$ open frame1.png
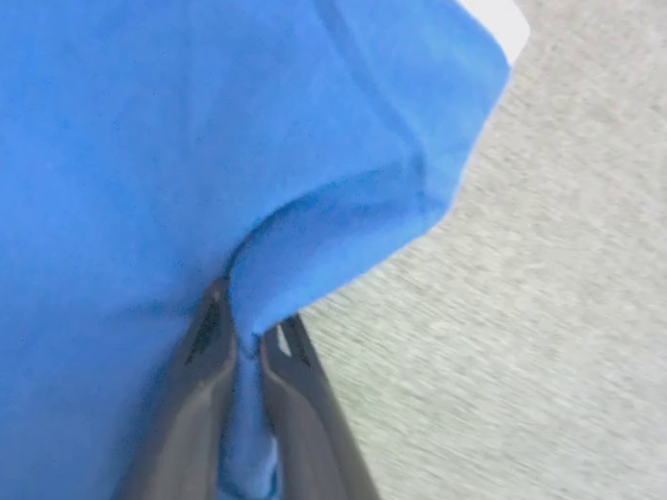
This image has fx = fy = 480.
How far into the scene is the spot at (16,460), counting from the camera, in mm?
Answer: roughly 95 mm
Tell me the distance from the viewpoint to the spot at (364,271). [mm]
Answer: roughly 110 mm
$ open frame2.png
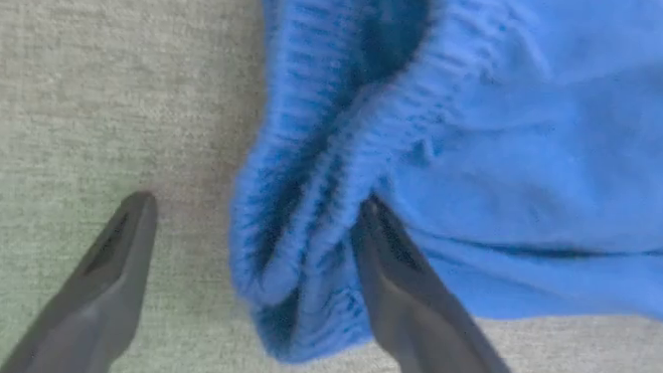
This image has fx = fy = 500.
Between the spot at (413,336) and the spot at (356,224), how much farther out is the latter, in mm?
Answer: roughly 22 mm
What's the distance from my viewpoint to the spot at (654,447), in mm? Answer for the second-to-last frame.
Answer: roughly 157 mm
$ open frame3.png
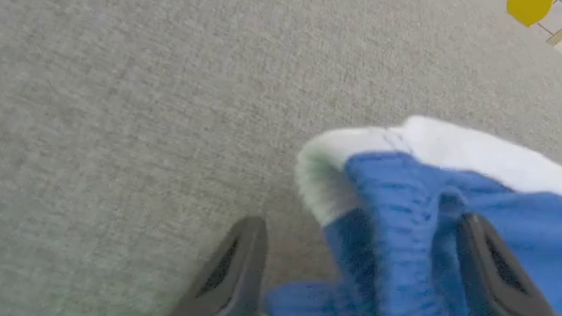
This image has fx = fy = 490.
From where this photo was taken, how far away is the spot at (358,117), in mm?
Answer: roughly 145 mm
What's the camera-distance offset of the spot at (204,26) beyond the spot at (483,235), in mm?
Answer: roughly 45 mm
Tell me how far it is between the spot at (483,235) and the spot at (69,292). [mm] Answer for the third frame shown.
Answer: roughly 78 mm
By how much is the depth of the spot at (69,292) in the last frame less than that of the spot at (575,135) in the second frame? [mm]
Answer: 31 mm
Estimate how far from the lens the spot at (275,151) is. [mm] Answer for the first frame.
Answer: roughly 104 mm
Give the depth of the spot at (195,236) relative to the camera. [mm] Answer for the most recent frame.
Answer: roughly 103 mm
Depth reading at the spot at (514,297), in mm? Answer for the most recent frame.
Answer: roughly 77 mm
